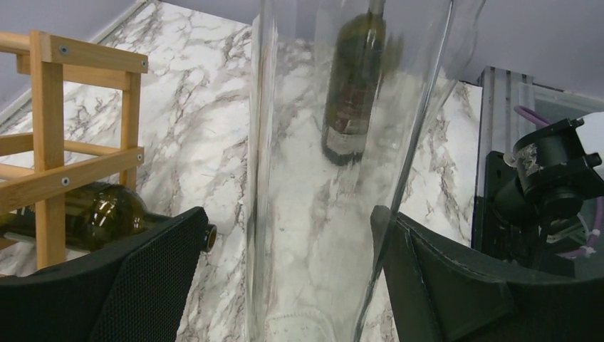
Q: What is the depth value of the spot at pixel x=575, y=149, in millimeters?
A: 310
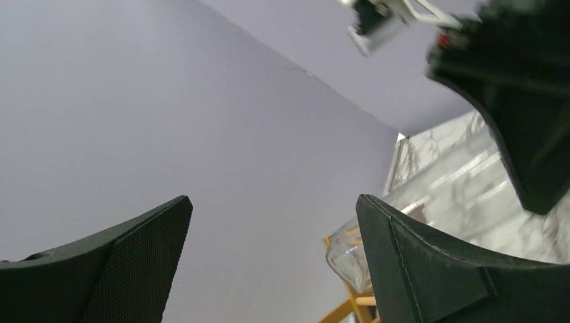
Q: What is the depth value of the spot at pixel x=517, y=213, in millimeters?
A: 478
